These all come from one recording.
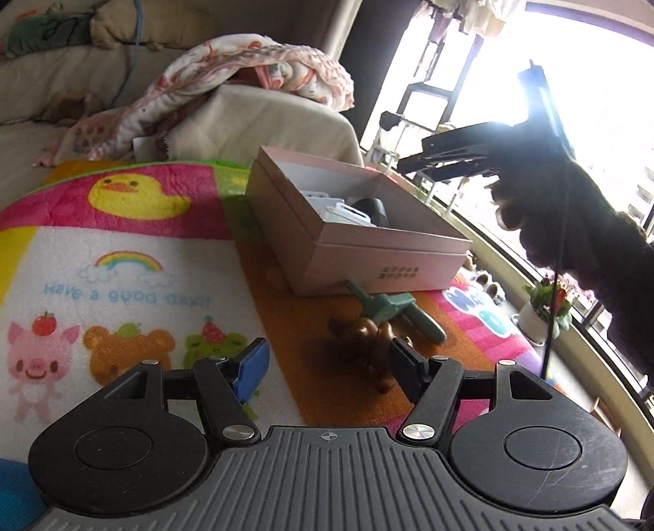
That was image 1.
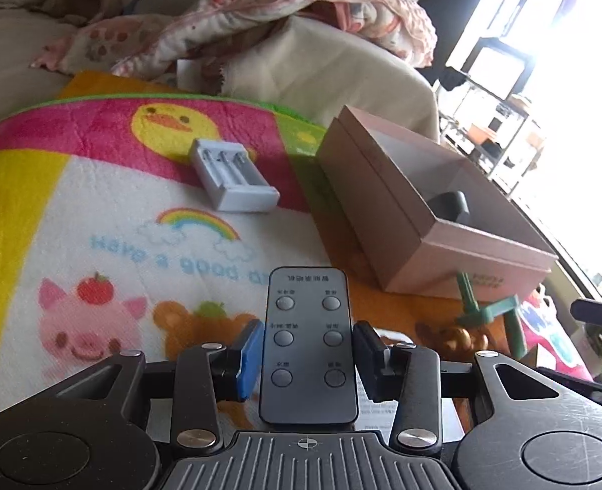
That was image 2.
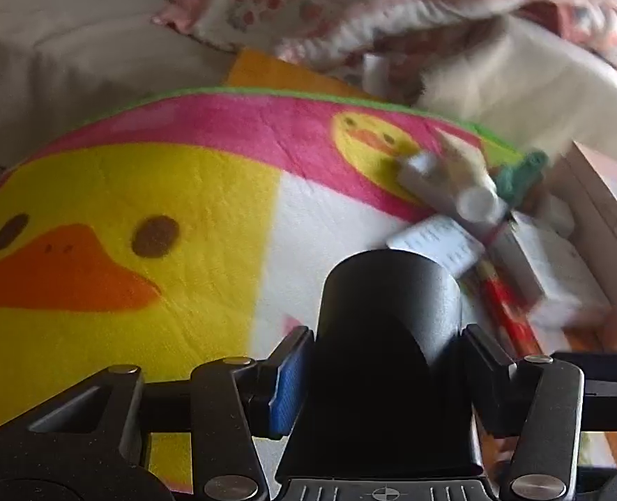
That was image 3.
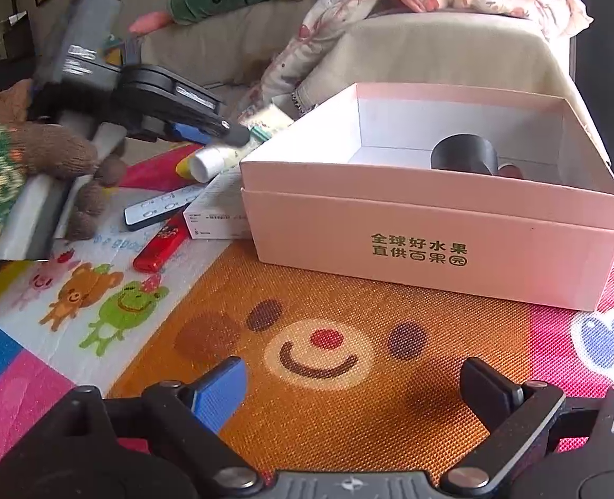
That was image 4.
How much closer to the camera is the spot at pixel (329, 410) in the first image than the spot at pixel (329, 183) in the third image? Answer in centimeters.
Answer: 15.1cm.
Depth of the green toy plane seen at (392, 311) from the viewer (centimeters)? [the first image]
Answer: Approx. 23.5cm.
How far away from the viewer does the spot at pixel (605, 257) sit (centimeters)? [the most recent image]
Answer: Approx. 14.4cm.
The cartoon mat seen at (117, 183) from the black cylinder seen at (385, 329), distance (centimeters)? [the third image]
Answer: Approx. 19.6cm.
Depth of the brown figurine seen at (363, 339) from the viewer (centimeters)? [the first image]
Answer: Approx. 18.9cm.
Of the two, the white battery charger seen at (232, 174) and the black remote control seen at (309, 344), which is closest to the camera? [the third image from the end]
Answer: The black remote control.
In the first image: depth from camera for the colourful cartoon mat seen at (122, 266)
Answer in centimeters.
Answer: Approx. 19.0cm.
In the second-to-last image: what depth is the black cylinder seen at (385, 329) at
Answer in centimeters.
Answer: Approx. 11.6cm.
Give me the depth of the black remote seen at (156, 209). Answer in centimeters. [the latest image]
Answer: Approx. 31.8cm.
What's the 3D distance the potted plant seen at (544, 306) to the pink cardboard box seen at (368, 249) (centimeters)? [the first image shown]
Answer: Approx. 162.4cm.
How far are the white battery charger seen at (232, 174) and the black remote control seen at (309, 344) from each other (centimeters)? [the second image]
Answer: Approx. 17.9cm.
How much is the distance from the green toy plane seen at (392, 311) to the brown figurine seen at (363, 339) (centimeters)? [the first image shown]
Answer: Approx. 5.5cm.
